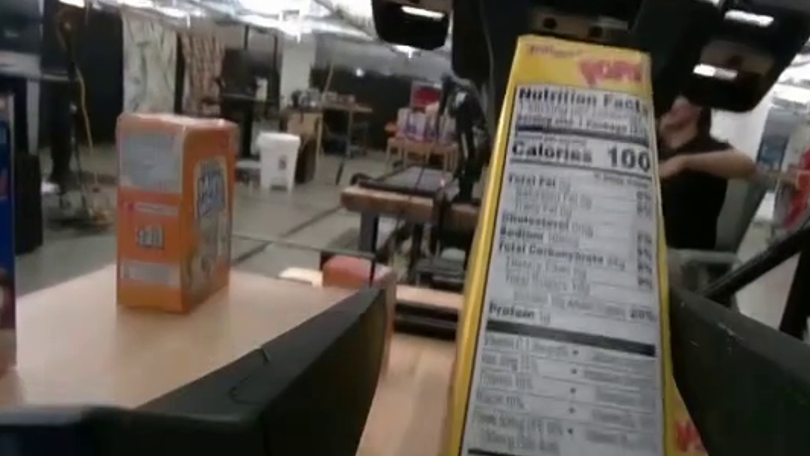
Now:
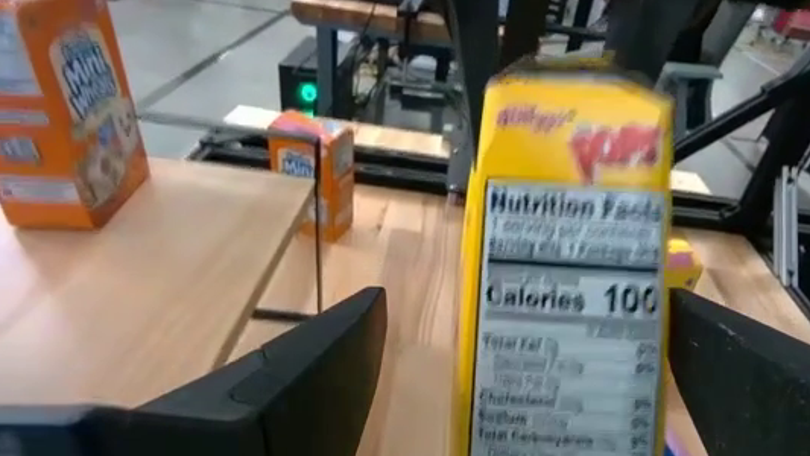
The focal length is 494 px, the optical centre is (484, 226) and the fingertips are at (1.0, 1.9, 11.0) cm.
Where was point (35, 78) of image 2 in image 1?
[181, 181]
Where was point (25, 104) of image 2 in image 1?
[167, 200]
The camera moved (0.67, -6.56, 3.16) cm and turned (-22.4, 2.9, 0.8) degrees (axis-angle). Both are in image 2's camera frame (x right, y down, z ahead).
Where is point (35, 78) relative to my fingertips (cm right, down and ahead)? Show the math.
Match in image 1: (181, 181)
Lens distortion: small
With the camera's turn undone = (181, 181) rotated by (22.4, -2.9, -0.8) degrees = (102, -33)
Shift in y = -33 − 78 = -111 px
Pixels from centre = -33 − 226 = -259 px
Depth = (focal length × move down − pixels from centre × move ahead) ÷ shift = (494 × (-6.56) − (-259) × 3.16) ÷ (-111) = (-3240.64 − (-818.44)) ÷ (-111) = -2422.2 ÷ (-111) = 21.8 cm
Right of the camera ≈ -20.1 cm
Down from the camera ≈ -6.6 cm
From the fingertips = (right, down, depth) − fingertips = (-20.1, -6.6, 21.8) − (1.0, 1.9, 11.0) = (-21.1, -8.5, 10.8) cm
Between the fingers? no
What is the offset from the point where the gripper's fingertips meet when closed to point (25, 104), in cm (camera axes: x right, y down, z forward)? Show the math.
Match in image 1: (167, 200)
Lens distortion: small
With the camera's turn undone = (167, 200) rotated by (22.4, -2.9, -0.8) degrees = (92, -8)
Shift in y = -8 − 104 = -112 px
Pixels from centre = -8 − 226 = -234 px
Depth = (focal length × move down − pixels from centre × move ahead) ÷ shift = (494 × (-6.56) − (-234) × 3.16) ÷ (-112) = (-3240.64 − (-739.44)) ÷ (-112) = -2501.2 ÷ (-112) = 22.3 cm
Right of the camera ≈ -21.0 cm
Down from the camera ≈ -5.6 cm
From the fingertips = (right, down, depth) − fingertips = (-21.0, -5.6, 22.3) − (1.0, 1.9, 11.0) = (-22.0, -7.5, 11.3) cm
Between the fingers? no
